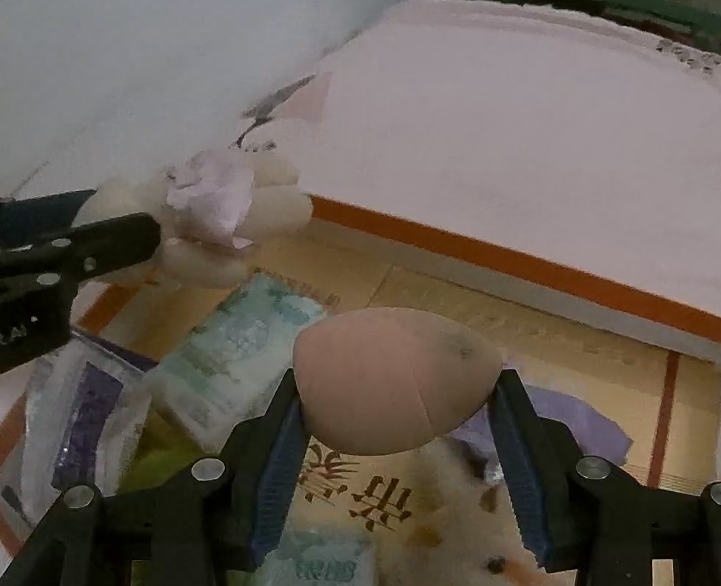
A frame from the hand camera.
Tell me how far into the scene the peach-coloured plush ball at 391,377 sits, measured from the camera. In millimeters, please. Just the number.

110

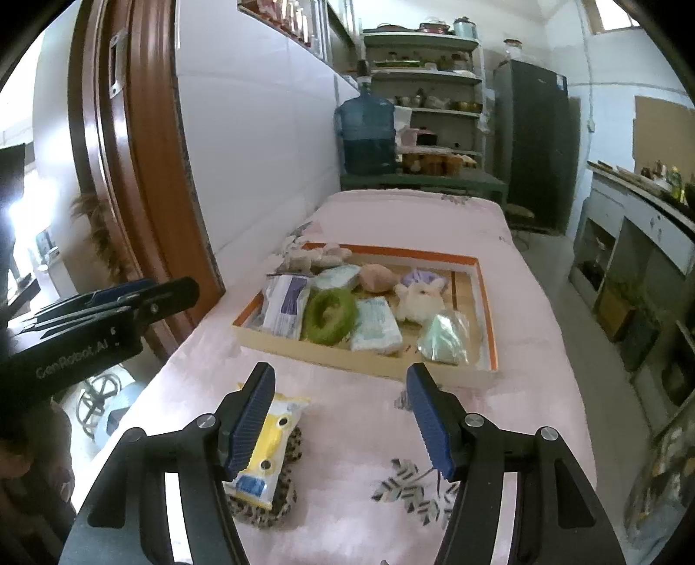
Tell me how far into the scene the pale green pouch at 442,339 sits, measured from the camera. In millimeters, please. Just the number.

254

